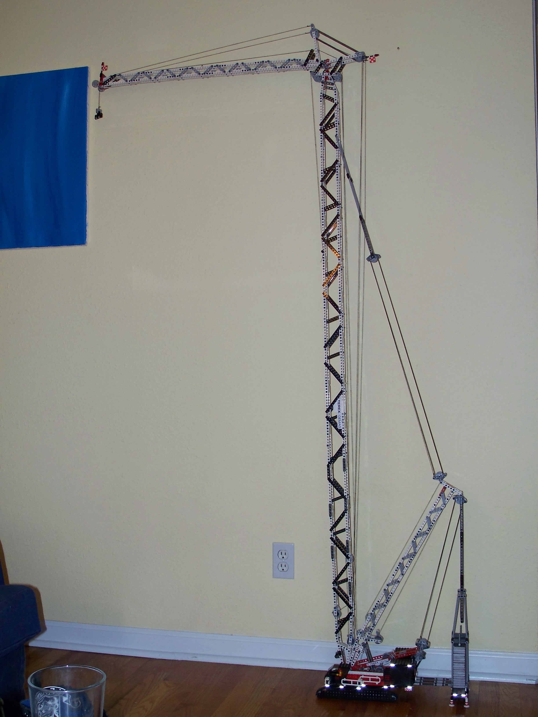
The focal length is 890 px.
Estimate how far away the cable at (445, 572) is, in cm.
246.2
